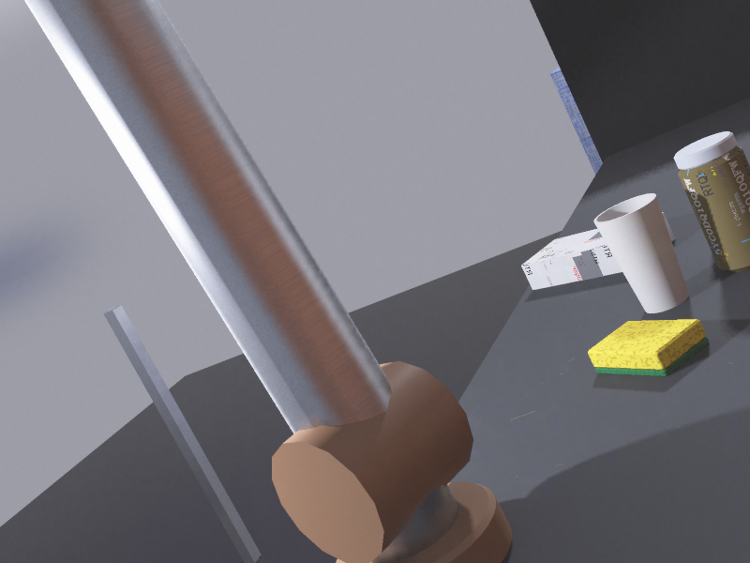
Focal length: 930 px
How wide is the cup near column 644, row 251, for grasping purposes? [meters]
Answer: I'd put it at 0.057 m.
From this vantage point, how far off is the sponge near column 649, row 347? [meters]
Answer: Around 0.821 m.
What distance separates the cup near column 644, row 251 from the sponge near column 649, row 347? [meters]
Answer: About 0.153 m, straight-line.
